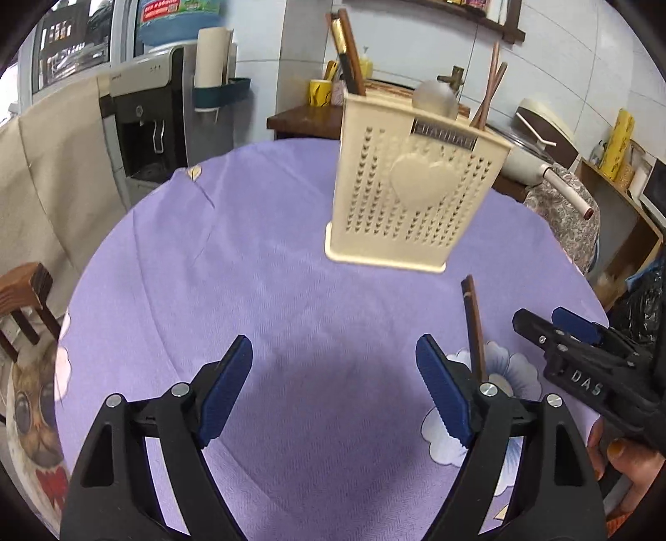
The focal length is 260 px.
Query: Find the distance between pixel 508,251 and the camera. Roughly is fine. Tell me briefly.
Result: I'd say 31 centimeters.
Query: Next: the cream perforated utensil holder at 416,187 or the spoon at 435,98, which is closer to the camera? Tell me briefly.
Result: That would be the spoon.
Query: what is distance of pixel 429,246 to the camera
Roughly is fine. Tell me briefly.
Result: I'd say 24 centimeters.
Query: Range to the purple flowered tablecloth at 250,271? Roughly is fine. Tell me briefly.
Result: Maybe 23 centimeters.
